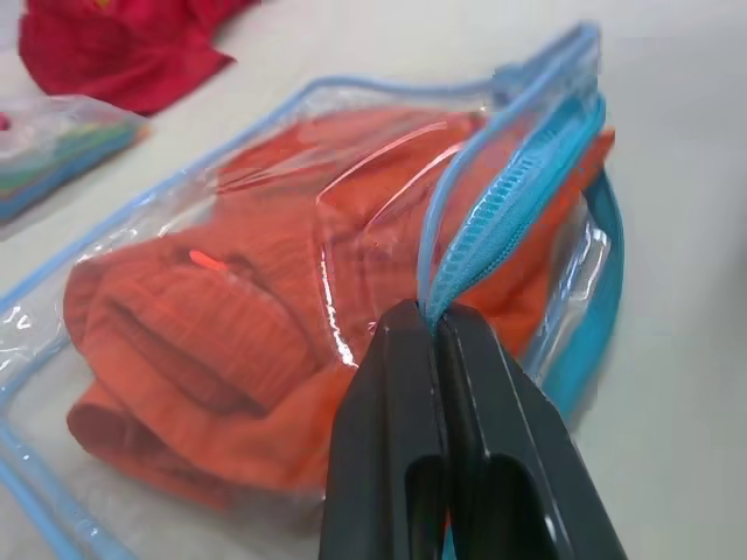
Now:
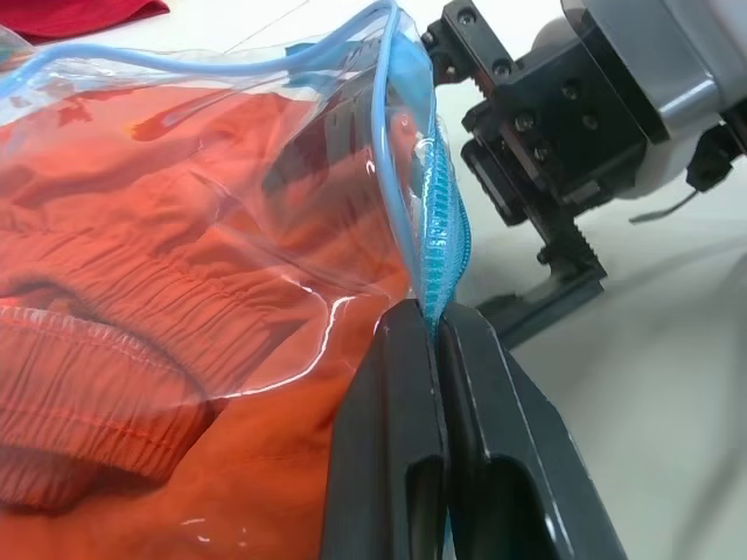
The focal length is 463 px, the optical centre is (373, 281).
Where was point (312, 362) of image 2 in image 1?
hidden
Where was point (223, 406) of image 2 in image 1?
hidden
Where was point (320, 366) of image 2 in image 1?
hidden
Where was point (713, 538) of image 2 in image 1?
out of view
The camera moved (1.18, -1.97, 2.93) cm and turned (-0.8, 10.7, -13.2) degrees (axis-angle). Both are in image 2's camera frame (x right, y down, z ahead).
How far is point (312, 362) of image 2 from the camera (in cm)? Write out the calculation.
In image 1: hidden, so can't triangulate
Estimated depth ~ 11.1 cm
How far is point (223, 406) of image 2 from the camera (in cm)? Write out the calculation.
In image 1: hidden, so can't triangulate
Estimated depth ~ 10.7 cm
